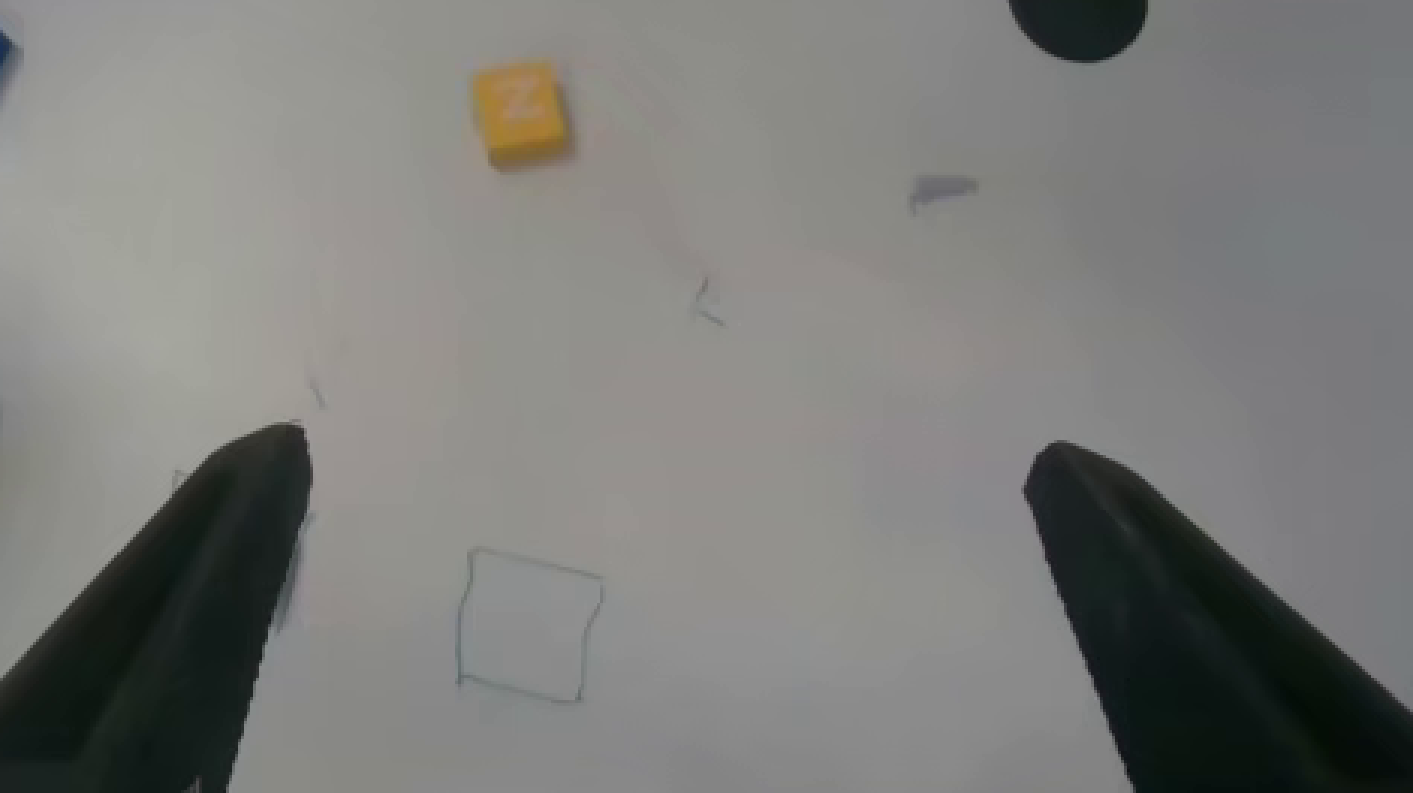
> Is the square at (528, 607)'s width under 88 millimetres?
Yes.
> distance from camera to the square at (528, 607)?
Approximately 14.1 inches.
